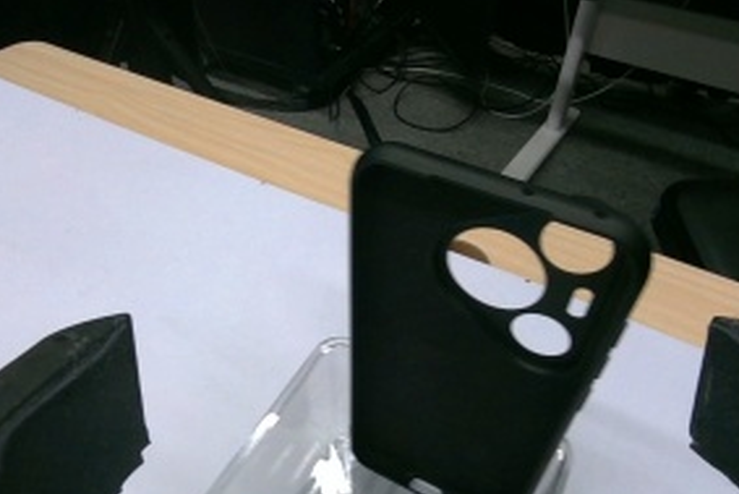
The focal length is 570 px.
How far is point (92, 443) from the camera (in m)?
0.07
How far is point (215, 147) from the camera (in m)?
0.48
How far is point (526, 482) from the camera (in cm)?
20.7
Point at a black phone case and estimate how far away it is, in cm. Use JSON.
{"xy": [468, 401], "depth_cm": 19.4}
